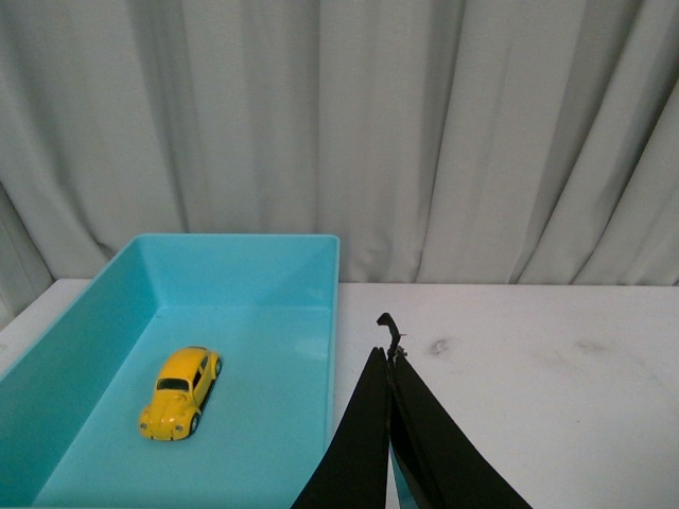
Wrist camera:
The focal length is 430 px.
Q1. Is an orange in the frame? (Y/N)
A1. N

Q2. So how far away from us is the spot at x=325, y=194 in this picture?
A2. roughly 50.5 centimetres

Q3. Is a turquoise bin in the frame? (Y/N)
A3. Y

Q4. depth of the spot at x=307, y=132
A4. roughly 46.7 centimetres

